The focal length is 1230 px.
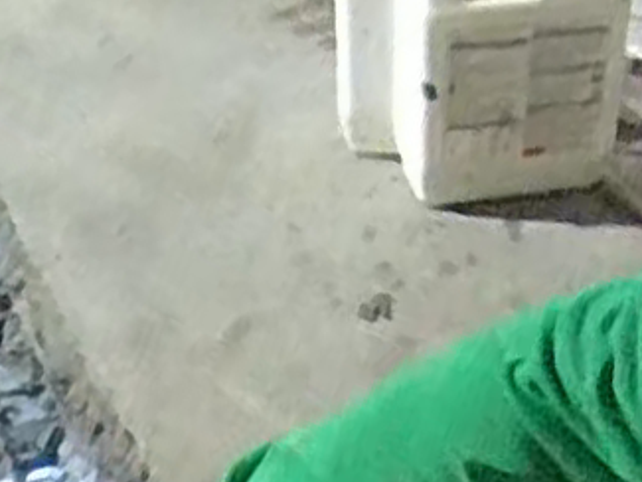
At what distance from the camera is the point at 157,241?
114.7 cm

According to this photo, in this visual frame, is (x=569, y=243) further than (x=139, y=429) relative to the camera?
Yes

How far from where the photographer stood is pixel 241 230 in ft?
3.824

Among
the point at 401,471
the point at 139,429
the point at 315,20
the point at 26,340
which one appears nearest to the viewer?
the point at 401,471

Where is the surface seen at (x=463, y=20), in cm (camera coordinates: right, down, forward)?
(12.4, -19.3, 107.0)

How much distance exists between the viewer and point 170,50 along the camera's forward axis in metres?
1.391

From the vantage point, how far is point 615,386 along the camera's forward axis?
35.7 cm

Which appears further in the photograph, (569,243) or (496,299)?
(569,243)

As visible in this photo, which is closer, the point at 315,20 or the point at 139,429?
the point at 139,429

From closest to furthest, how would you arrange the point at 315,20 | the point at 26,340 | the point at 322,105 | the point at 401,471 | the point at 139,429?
the point at 401,471
the point at 139,429
the point at 26,340
the point at 322,105
the point at 315,20

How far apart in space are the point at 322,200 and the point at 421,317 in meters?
0.179

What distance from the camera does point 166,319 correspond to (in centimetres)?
106.2

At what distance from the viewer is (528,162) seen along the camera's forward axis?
1.175 meters

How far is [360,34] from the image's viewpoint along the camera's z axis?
118.9 cm

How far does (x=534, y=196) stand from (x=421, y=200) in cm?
11.0

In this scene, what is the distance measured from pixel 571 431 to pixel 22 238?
898 millimetres

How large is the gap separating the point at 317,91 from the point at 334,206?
0.183m

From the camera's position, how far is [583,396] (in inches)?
14.46

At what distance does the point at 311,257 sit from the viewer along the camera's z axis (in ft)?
3.616

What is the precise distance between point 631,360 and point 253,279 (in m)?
0.735

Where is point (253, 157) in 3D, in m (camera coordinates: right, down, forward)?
(-0.064, -0.081, 1.209)

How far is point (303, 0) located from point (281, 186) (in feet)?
1.543

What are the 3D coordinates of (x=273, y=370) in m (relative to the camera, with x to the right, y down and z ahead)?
(-0.036, 0.100, 0.968)
